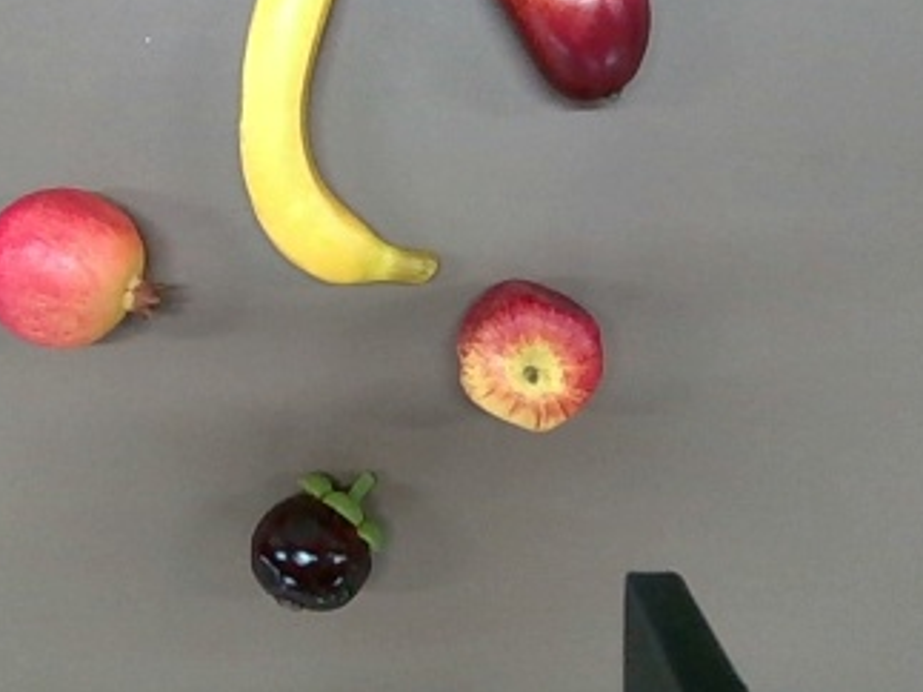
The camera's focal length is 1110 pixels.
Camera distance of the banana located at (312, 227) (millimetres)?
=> 536 mm.
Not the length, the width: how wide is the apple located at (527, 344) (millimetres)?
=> 69 mm.
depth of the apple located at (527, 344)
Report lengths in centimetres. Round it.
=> 51 cm.
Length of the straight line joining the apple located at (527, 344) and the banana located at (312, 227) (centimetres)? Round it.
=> 12 cm.
